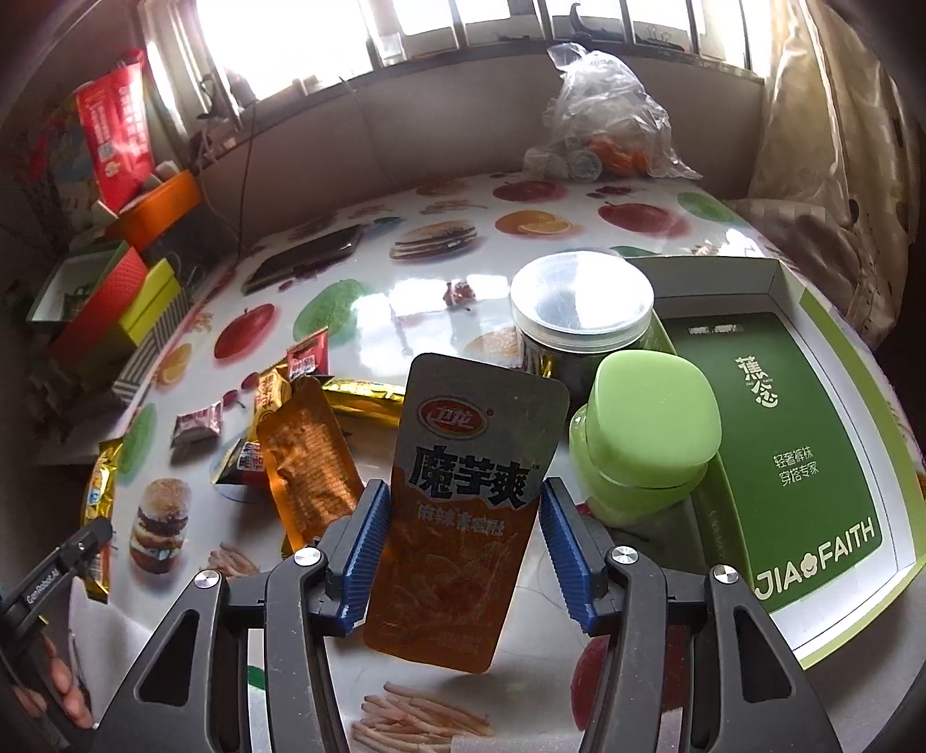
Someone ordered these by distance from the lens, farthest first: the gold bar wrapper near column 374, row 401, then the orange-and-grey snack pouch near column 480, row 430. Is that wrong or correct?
correct

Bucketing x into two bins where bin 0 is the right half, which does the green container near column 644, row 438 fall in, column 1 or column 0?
column 0

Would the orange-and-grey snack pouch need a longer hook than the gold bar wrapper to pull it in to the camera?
no

